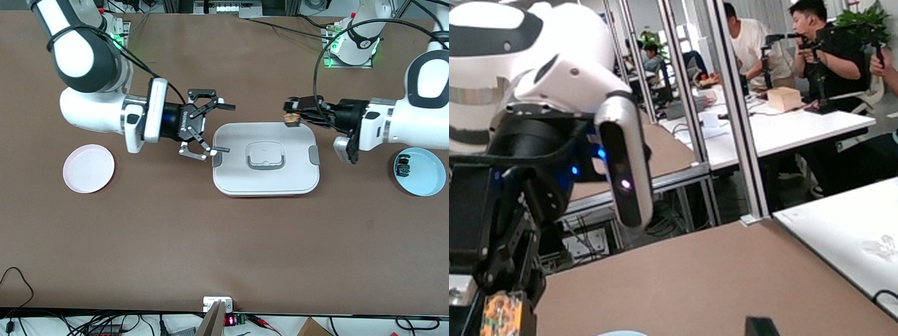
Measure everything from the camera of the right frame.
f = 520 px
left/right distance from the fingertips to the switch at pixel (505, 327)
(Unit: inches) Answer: 3.5 in to the left
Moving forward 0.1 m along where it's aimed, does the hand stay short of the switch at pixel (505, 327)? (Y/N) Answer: Y
